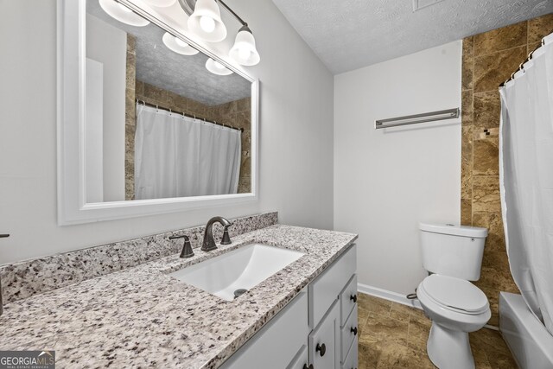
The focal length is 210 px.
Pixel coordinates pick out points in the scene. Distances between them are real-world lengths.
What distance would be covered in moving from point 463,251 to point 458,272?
164mm

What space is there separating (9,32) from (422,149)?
7.97 feet

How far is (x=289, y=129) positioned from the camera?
1.61 metres

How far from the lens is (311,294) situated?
705 mm

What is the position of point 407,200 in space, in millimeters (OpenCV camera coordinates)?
(1228, 154, 1990)

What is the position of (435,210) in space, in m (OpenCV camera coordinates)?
(1.40, 0.23, 1.86)

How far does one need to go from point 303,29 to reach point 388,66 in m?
0.96

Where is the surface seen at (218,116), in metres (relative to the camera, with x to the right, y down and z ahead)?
(-0.31, -0.36, 1.11)

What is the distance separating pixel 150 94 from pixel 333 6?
4.55ft

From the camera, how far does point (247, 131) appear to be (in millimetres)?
1249

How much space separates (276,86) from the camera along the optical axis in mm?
1470

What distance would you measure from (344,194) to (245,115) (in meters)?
1.51

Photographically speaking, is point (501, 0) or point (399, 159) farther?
point (399, 159)

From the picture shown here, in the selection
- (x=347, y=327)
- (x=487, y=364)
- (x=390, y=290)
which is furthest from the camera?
(x=390, y=290)

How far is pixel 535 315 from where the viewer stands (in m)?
1.29

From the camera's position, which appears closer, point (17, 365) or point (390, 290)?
point (17, 365)

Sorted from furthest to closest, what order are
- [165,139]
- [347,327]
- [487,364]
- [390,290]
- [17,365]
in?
[390,290] > [487,364] > [347,327] > [165,139] > [17,365]

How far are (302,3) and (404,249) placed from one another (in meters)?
2.18

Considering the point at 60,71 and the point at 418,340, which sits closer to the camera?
the point at 60,71

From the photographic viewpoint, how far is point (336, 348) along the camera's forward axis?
0.93m

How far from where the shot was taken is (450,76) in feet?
5.92

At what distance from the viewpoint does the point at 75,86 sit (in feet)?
2.03

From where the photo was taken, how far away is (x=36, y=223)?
56cm
